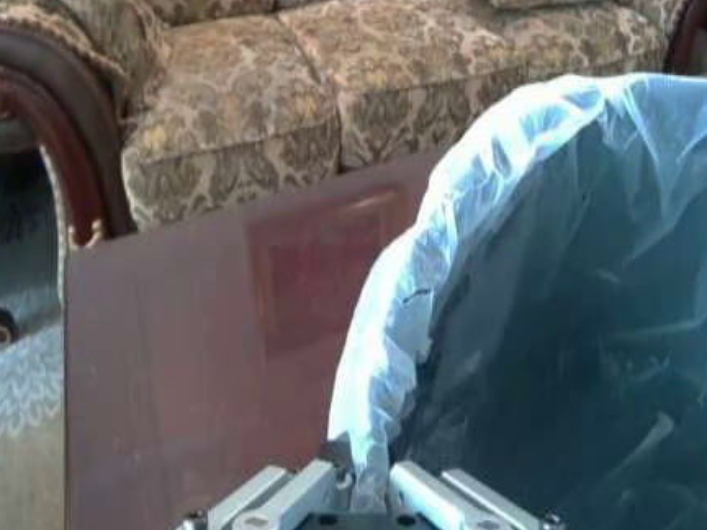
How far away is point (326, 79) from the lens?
137.2 centimetres

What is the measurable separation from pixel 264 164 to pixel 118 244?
0.48 metres

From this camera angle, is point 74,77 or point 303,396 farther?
point 74,77

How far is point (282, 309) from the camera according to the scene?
730 mm

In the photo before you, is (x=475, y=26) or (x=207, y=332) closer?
(x=207, y=332)

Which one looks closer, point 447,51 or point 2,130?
point 2,130

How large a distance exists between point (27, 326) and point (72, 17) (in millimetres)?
637

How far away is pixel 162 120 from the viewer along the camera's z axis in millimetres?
1211

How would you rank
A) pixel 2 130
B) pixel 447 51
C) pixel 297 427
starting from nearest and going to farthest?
1. pixel 297 427
2. pixel 2 130
3. pixel 447 51

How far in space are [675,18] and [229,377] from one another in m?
1.62

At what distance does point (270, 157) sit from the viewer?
4.172 feet

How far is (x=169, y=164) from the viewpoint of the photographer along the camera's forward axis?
119.0 centimetres

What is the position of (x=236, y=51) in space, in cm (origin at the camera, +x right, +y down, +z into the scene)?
(-32.0, -43.6, 144.4)

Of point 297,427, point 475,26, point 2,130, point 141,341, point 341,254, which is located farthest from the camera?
point 475,26

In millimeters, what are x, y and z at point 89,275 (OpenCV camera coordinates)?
(-405, 12, 795)

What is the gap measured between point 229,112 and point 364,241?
1.862 feet

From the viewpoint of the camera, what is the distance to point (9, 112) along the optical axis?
104.2 cm

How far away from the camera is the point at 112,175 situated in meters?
1.19

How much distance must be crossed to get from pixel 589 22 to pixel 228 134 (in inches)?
43.72

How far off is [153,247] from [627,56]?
1407 mm

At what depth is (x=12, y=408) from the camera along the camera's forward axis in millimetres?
1226

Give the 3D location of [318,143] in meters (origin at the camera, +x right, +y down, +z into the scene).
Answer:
(-0.088, -0.224, 1.313)

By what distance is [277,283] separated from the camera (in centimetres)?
77.2
